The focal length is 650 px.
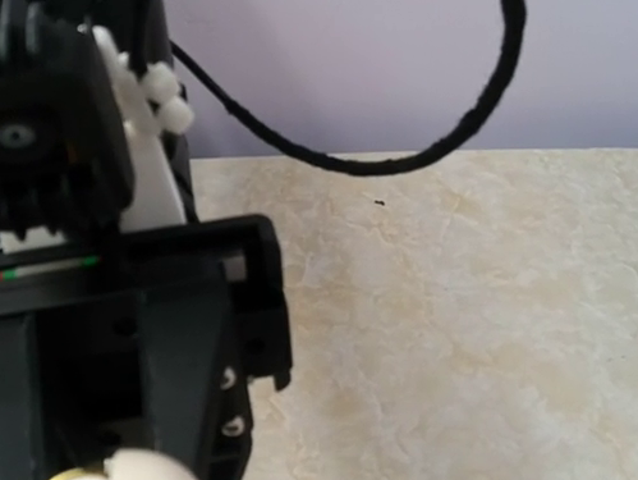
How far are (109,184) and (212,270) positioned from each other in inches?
1.68

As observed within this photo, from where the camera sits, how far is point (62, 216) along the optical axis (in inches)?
5.19

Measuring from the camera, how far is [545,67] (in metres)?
0.704

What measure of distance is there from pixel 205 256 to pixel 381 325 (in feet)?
1.190

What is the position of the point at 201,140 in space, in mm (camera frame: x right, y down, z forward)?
(-133, -113, 727)

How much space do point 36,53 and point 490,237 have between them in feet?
1.783

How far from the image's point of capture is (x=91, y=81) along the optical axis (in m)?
0.105

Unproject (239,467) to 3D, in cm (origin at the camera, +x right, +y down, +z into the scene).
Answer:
(-2.2, 6.3, 17.4)

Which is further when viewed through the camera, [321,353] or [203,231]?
[321,353]

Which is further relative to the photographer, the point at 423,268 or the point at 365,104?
the point at 365,104

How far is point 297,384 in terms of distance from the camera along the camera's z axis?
1.555 feet

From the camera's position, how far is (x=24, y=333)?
0.145 meters

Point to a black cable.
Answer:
(476, 115)

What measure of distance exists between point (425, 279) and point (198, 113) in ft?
1.044

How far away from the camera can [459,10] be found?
2.150 feet

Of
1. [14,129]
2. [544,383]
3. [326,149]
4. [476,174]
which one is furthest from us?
[326,149]

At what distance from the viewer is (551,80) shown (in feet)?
2.348

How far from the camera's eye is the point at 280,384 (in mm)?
209
